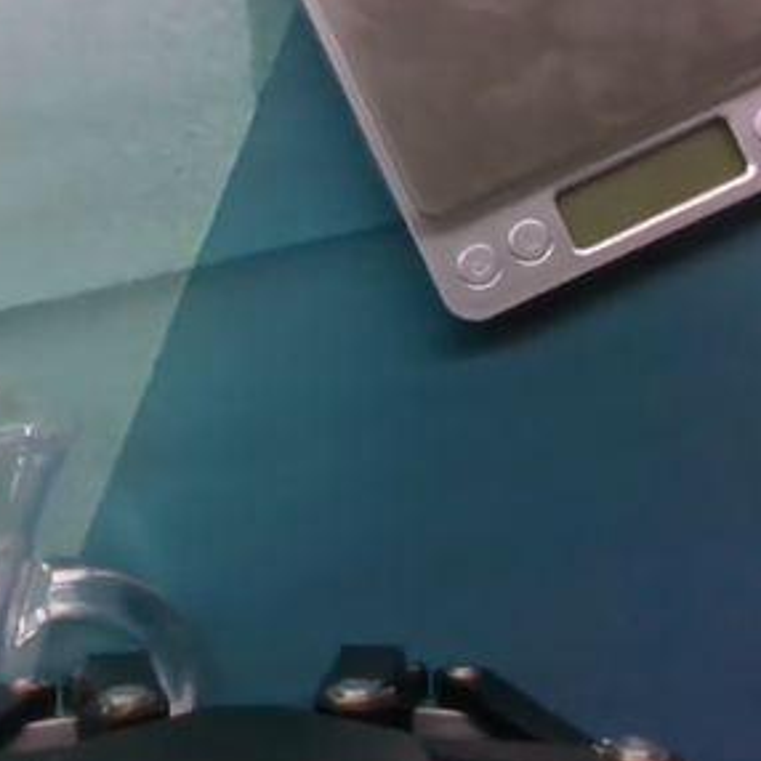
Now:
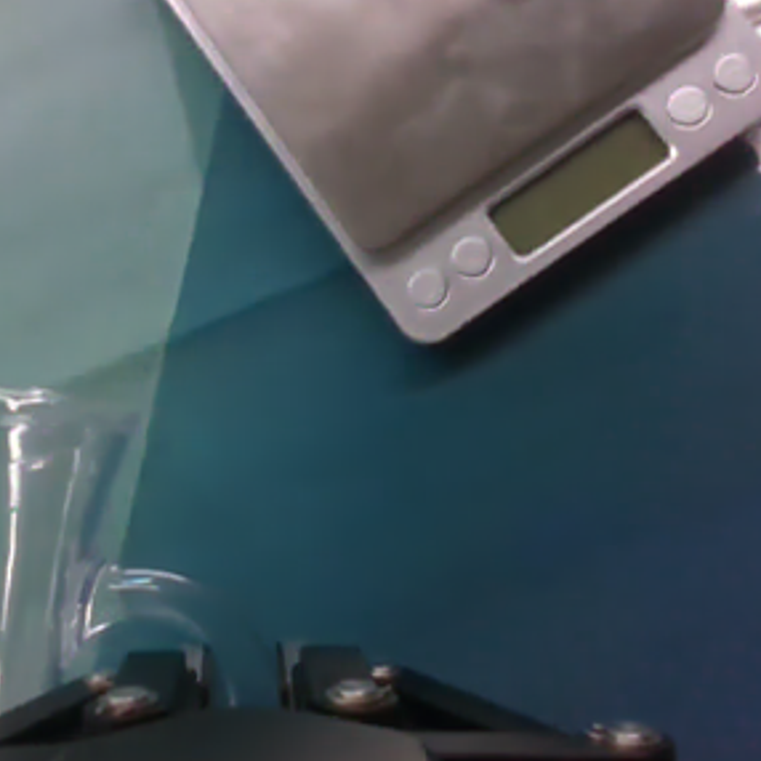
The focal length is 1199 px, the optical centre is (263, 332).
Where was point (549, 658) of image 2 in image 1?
[527, 650]
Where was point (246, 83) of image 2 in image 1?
[327, 9]
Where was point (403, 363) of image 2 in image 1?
[437, 334]
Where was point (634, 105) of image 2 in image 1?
[722, 113]
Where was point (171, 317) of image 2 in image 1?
[200, 244]
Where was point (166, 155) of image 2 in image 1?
[223, 68]
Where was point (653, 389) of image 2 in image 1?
[677, 403]
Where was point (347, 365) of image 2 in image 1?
[377, 327]
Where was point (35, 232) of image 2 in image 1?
[67, 125]
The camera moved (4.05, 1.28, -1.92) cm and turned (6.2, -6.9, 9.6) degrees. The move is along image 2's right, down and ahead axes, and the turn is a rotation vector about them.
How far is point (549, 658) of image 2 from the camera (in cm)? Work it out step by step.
Match in image 1: (527, 650)
Lens distortion: small
With the camera's turn undone = (527, 650) rotated by (-6.2, 6.9, -9.6) degrees = (760, 743)
Parallax in x = 760 − 549 = 211 px
Pixels from centre = 760 − 263 = 497 px
Depth = (focal length × move right − pixels from centre × move ahead) / parallax = (1199 × 4.05 − 497 × (-1.92)) / 211 = (4855.95 − (-954.24)) / 211 = 5810.19 / 211 = 27.5 cm
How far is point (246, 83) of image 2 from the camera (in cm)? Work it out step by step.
Match in image 1: (327, 9)
Lens distortion: small
With the camera's turn undone = (327, 9) rotated by (-6.2, 6.9, -9.6) degrees = (426, 124)
Parallax in x = 426 − 246 = 180 px
Pixels from centre = 426 − 263 = 163 px
Depth = (focal length × move right − pixels from centre × move ahead) / parallax = (1199 × 4.05 − 163 × (-1.92)) / 180 = (4855.95 − (-312.96)) / 180 = 5168.91 / 180 = 28.7 cm
